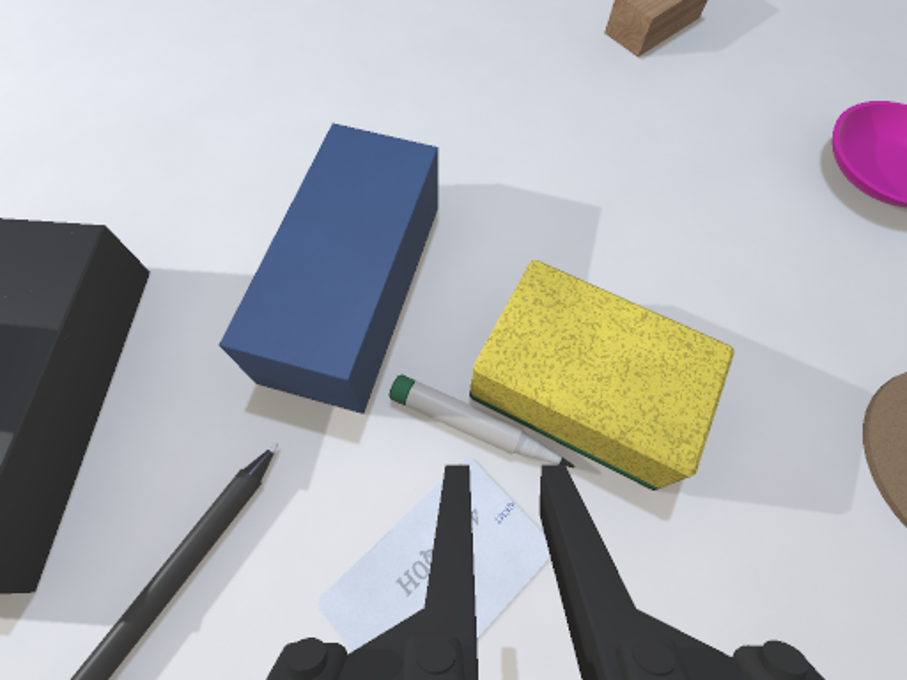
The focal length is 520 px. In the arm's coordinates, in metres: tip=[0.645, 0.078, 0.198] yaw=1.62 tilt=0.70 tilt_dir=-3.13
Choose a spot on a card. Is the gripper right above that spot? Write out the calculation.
Card: pixel (406, 564)
Where the gripper would land if lowered vertically: (472, 531)
Offset right in the image ≈ -0.028 m
Offset up in the image ≈ -0.013 m
Image right, in the arm's axes = (cos(yaw), sin(yaw)) = (cos(1.62), sin(1.62)) = (-0.049, 0.999)
Image up, in the arm's axes = (-sin(yaw), cos(yaw)) = (-0.999, -0.049)
Move = offset right × image right + offset up × image up = -0.028 × (-0.049, 0.999) + (-0.013) × (-0.999, -0.049) = (0.014, -0.027) m
Target = tip + move = (0.645, 0.078) + (0.014, -0.027) = (0.659, 0.051) m
Length of the move = √(0.014² + (-0.027)²) = 0.030 m
Lined up (within 0.02 m)? 0.030 ≥ 0.02, so no
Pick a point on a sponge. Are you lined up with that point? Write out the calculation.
Sponge: pixel (603, 376)
Where the gripper would land if lowered vertically: (472, 531)
Offset right in the image ≈ 0.052 m
Offset up in the image ≈ 0.057 m
Image right, in the arm's axes = (cos(yaw), sin(yaw)) = (cos(1.62), sin(1.62)) = (-0.049, 0.999)
Image up, in the arm's axes = (-sin(yaw), cos(yaw)) = (-0.999, -0.049)
Move = offset right × image right + offset up × image up = 0.052 × (-0.049, 0.999) + 0.057 × (-0.999, -0.049) = (-0.059, 0.049) m
Target = tip + move = (0.645, 0.078) + (-0.059, 0.049) = (0.586, 0.127) m
Length of the move = √((-0.059)² + 0.049²) = 0.077 m
Lined up (within 0.02 m)? 0.077 ≥ 0.02, so no
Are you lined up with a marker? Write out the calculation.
Marker: pixel (470, 420)
Where the gripper would land if lowered vertically: (472, 531)
Offset right in the image ≈ -0.001 m
Offset up in the image ≈ 0.045 m
Image right, in the arm's axes = (cos(yaw), sin(yaw)) = (cos(1.62), sin(1.62)) = (-0.049, 0.999)
Image up, in the arm's axes = (-sin(yaw), cos(yaw)) = (-0.999, -0.049)
Move = offset right × image right + offset up × image up = -0.001 × (-0.049, 0.999) + 0.045 × (-0.999, -0.049) = (-0.045, -0.003) m
Target = tip + move = (0.645, 0.078) + (-0.045, -0.003) = (0.600, 0.075) m
Length of the move = √((-0.045)² + (-0.003)²) = 0.045 m
Lined up (within 0.02 m)? 0.045 ≥ 0.02, so no
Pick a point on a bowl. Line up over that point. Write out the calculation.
Bowl: pixel (874, 149)
Where the gripper would land if lowered vertically: (472, 531)
Offset right in the image ≈ 0.245 m
Offset up in the image ≈ 0.217 m
Image right, in the arm's axes = (cos(yaw), sin(yaw)) = (cos(1.62), sin(1.62)) = (-0.049, 0.999)
Image up, in the arm's axes = (-sin(yaw), cos(yaw)) = (-0.999, -0.049)
Move = offset right × image right + offset up × image up = 0.245 × (-0.049, 0.999) + 0.217 × (-0.999, -0.049) = (-0.229, 0.234) m
Target = tip + move = (0.645, 0.078) + (-0.229, 0.234) = (0.416, 0.312) m
Length of the move = √((-0.229)² + 0.234²) = 0.327 m
Lined up before the move (within 0.02 m)? 0.327 ≥ 0.02, so no
